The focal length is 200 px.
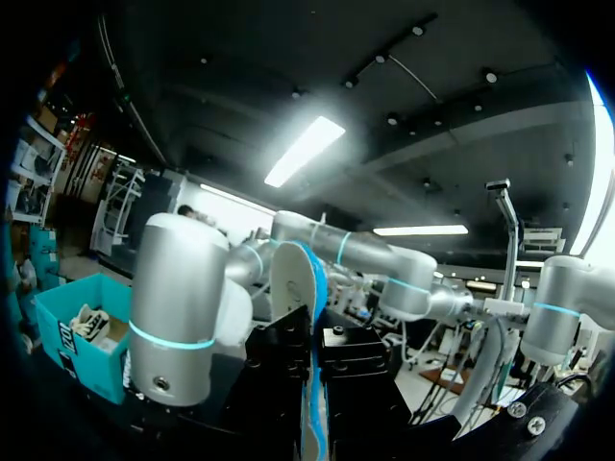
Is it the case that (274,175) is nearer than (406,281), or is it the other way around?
(406,281)

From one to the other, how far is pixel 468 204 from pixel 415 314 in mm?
3235

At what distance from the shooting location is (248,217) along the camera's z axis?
4.44 metres

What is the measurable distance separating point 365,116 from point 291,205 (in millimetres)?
2866

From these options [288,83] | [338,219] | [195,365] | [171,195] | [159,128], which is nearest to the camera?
[195,365]

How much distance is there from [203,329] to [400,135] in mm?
2481

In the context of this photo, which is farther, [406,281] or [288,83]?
[288,83]

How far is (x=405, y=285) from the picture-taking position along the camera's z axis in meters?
0.47

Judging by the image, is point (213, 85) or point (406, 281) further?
point (213, 85)

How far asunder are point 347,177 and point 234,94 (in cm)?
203.6

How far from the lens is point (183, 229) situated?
146 millimetres

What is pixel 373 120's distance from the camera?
198.1cm

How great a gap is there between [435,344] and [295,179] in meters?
4.56

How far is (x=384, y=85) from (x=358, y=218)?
337.1 centimetres

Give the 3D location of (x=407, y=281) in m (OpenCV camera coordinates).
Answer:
(0.243, 0.118, 0.471)

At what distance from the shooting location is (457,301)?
0.54 m

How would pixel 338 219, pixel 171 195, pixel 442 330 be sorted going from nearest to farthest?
pixel 171 195
pixel 442 330
pixel 338 219

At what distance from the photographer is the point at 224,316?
7.19 inches

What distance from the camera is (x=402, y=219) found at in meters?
3.99

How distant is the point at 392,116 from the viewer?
71.22 inches

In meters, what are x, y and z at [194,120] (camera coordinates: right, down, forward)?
(-1.958, -1.910, 2.536)

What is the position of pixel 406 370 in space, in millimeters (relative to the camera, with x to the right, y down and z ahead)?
(1394, 1994, 2293)

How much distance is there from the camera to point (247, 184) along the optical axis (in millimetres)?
4311
